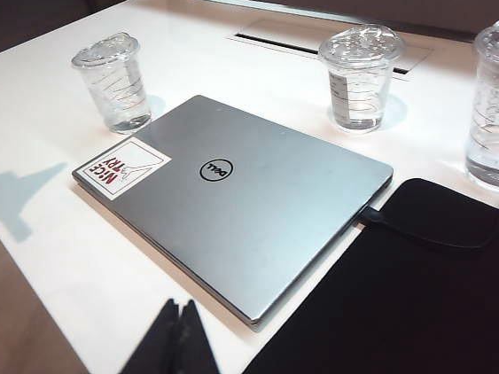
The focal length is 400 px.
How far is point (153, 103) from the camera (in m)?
0.675
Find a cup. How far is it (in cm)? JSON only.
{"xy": [360, 55], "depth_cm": 45.6}
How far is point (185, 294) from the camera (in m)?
0.373
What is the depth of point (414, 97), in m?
0.561
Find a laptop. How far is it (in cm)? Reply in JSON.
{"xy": [239, 196], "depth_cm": 43.6}
